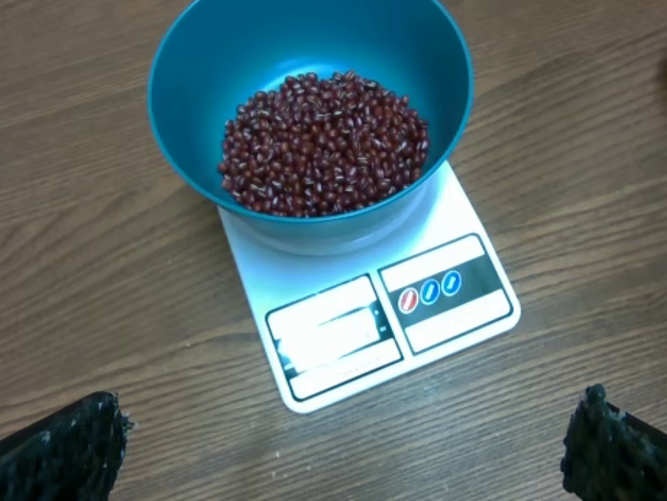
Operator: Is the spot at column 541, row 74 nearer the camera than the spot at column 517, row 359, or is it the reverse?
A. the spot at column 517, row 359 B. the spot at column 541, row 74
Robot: A
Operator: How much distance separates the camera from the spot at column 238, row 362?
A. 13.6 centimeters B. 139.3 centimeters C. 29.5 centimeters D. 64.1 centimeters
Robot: C
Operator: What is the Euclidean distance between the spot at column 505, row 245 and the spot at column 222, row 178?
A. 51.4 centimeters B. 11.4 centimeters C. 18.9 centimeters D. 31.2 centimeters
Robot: C
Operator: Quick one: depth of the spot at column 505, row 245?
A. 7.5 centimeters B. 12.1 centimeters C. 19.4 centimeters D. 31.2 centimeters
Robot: D
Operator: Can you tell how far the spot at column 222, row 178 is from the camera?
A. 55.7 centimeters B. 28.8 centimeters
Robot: B
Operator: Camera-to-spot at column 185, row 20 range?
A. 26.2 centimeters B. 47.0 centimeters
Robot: A
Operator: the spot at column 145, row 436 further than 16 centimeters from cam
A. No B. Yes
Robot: B
